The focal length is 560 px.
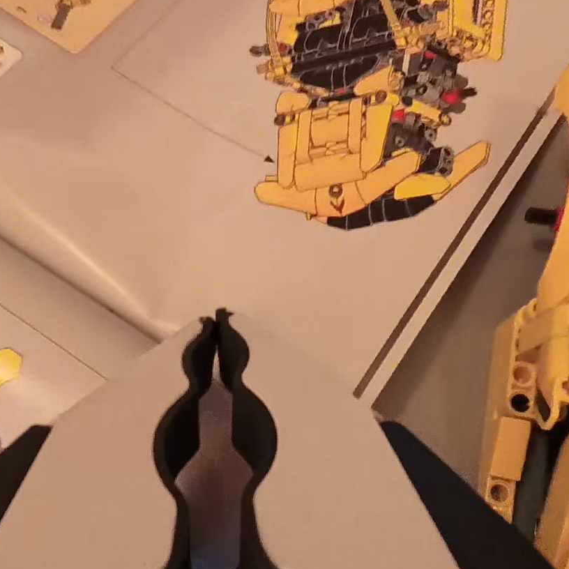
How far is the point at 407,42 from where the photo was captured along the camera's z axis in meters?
0.215

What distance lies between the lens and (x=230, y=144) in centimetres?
19.3

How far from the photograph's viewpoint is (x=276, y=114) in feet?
0.655

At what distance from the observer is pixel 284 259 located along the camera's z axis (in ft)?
0.575

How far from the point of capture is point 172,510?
74mm

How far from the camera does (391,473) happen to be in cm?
8.5

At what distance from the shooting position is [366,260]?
17.6 cm
